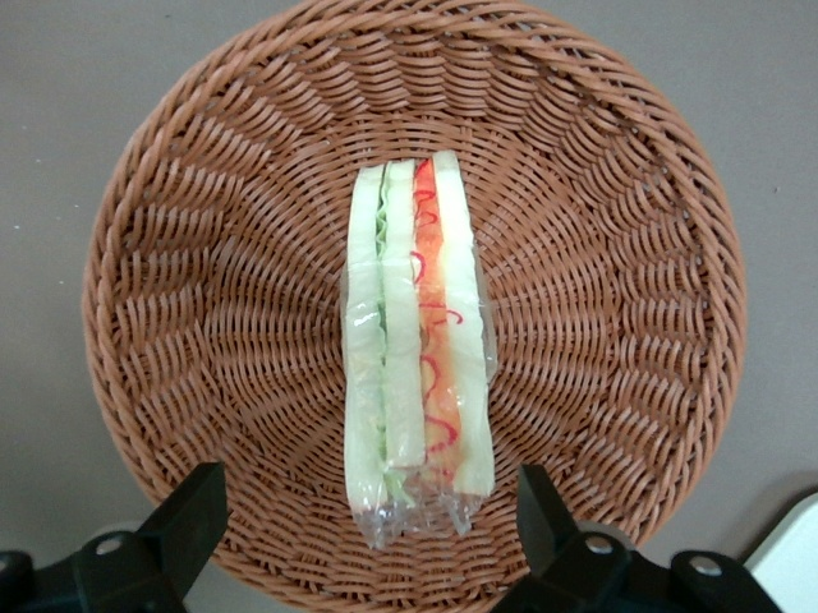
Q1. Is the basket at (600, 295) within a radius of 80mm around the gripper fingertips?
A1. nope

